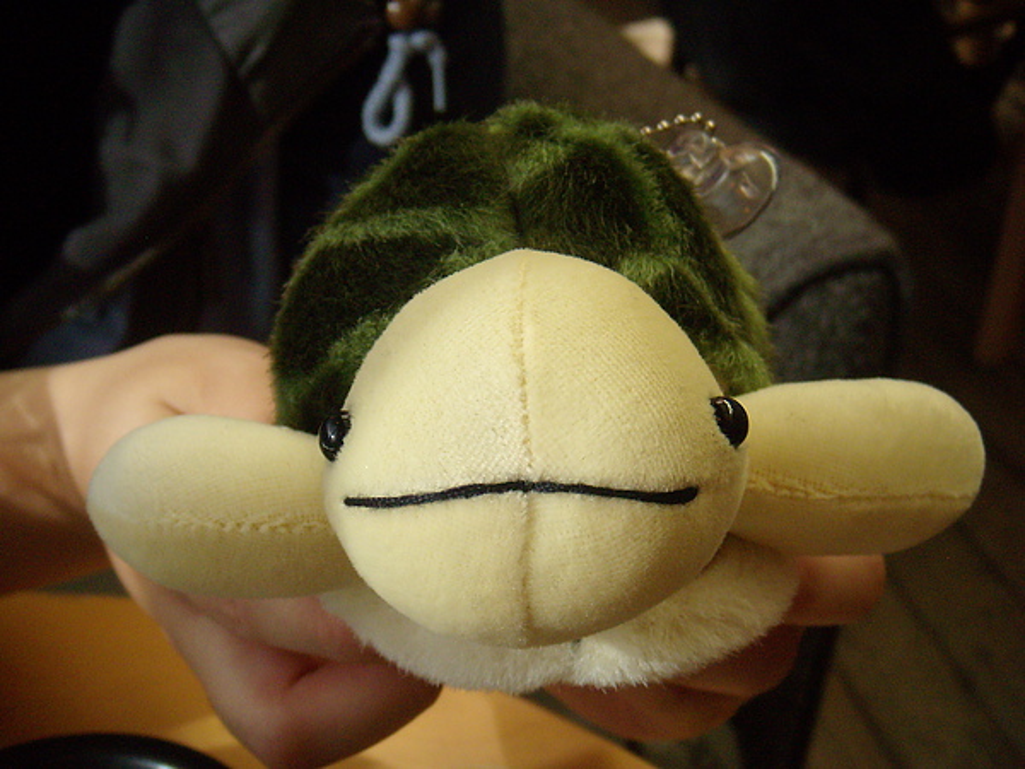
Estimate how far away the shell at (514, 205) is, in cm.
36.5
